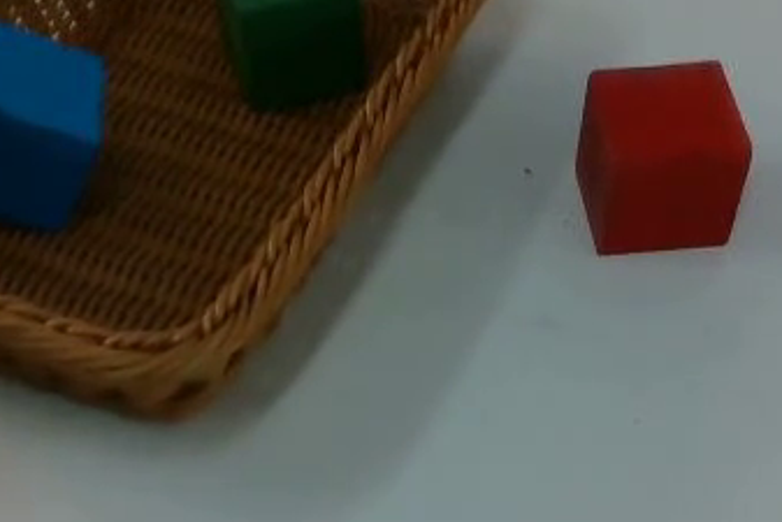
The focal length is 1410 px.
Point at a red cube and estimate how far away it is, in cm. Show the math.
Position in the image: (662, 142)
Edges: (657, 68), (670, 249)
Apparent span = sqrt((670 - 657)**2 + (249 - 68)**2) = 181 px
Actual span ~ 6.7 cm
Depth = focal length * actual span / apparent span = 1410 * 6.7 / 181 = 52.2 cm
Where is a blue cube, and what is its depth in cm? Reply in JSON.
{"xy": [24, 131], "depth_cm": 50.5}
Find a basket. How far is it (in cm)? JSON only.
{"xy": [133, 309], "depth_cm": 51.6}
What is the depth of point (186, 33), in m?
0.62
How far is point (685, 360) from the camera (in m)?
0.50
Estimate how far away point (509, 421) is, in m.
0.49
